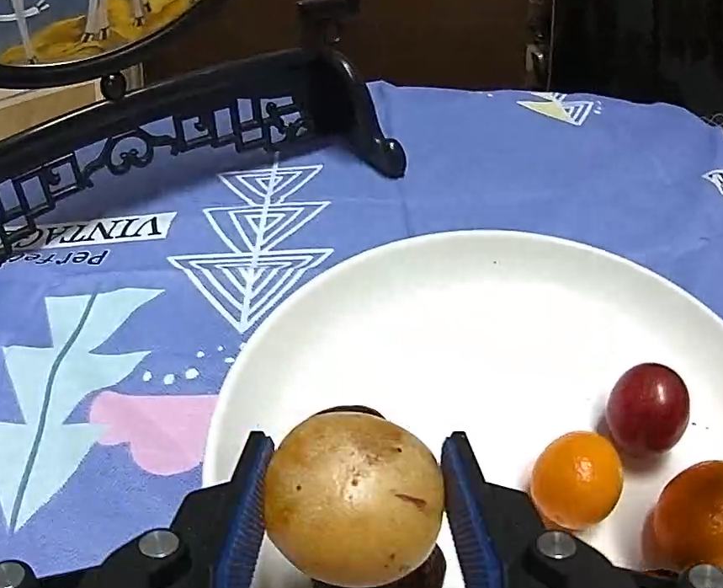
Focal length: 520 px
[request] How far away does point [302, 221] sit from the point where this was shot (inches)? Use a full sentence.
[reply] Measured from the camera, point [302, 221] is 14 inches away.
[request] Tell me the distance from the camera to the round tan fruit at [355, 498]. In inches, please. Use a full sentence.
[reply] From the viewpoint of this photo, the round tan fruit at [355, 498] is 4 inches away.
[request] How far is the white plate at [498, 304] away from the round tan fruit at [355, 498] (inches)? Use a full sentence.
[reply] The vector from the white plate at [498, 304] to the round tan fruit at [355, 498] has a length of 7 inches.
